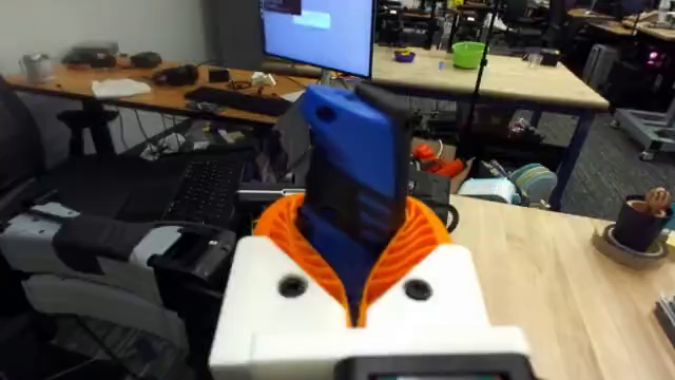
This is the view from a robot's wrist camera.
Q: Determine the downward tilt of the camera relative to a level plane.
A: 30 deg.
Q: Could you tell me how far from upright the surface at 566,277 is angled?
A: 90 deg.
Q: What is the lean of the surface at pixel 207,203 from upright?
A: 88 deg.
